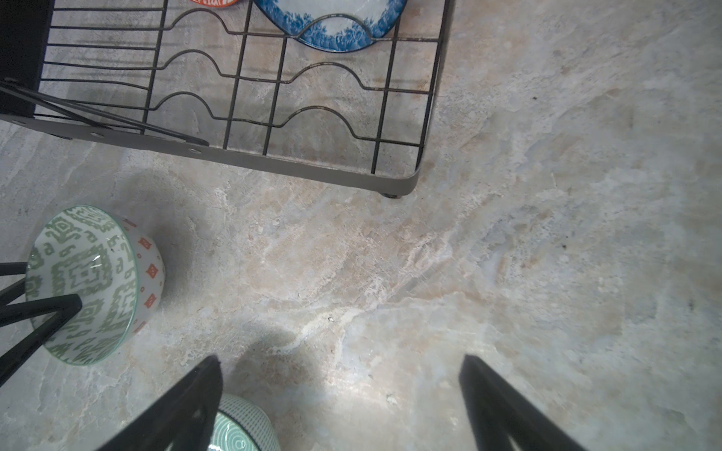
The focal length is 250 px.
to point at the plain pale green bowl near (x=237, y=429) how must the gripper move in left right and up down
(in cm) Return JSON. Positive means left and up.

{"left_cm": 7.0, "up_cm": -9.5}

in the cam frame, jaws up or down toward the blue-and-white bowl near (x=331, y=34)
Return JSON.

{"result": "up"}

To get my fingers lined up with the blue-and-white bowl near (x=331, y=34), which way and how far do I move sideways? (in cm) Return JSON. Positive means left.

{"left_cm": 1.3}

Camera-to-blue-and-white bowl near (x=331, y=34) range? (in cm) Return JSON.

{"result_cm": 21.0}

